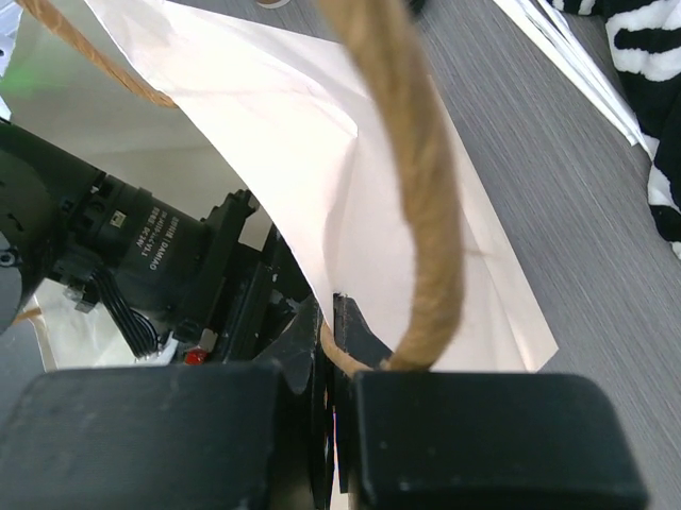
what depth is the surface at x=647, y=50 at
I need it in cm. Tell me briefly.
The surface at x=647, y=50 appears at a camera distance of 33.0 cm.
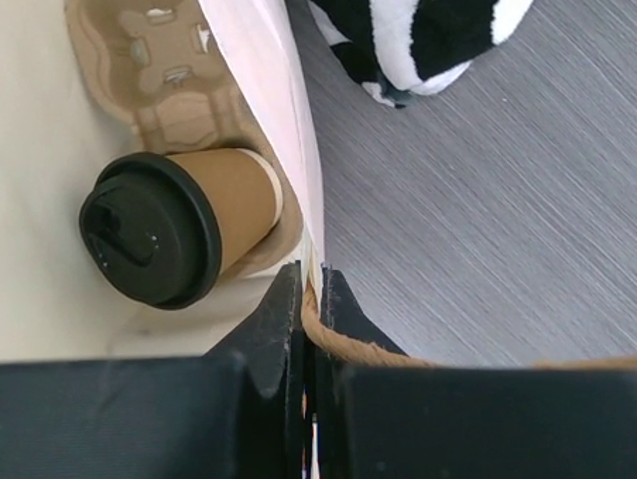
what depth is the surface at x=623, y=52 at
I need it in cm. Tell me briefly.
The surface at x=623, y=52 appears at a camera distance of 40.3 cm.
